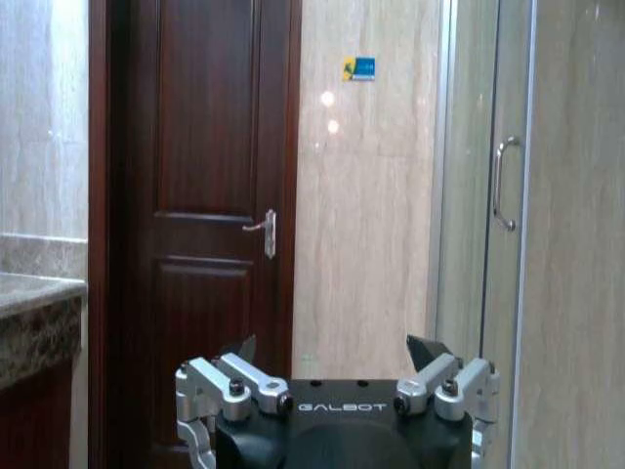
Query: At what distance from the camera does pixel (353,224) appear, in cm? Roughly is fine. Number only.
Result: 124
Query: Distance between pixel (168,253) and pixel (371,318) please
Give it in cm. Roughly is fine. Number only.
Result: 89
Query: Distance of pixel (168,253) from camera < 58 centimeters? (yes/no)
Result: No.
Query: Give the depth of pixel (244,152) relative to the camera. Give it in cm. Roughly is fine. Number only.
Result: 135
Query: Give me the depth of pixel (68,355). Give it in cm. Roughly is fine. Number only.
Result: 124
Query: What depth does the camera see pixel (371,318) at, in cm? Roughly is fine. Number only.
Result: 125
